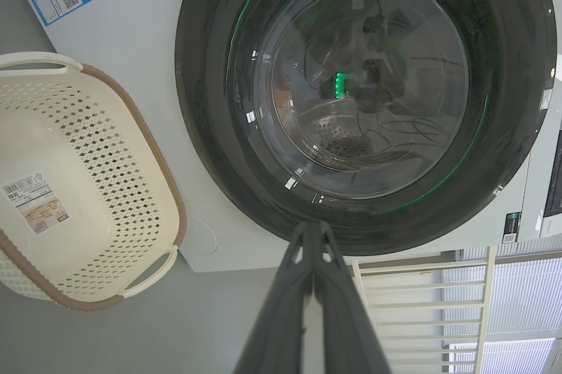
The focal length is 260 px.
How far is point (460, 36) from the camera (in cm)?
28.9
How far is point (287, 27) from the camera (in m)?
0.324
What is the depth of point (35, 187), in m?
0.335
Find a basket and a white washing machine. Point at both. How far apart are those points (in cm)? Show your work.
Basket: at (85, 221), depth ≈ 39.1 cm
White washing machine: at (407, 121), depth ≈ 35.2 cm
Gap in the image plane ≈ 51.0 cm
Depth gap = 39.1 − 35.2 = 3.9 cm
Total distance = √(gap in the image plane² + depth gap²) = √(51.0² + 3.9²) = 51.1 cm
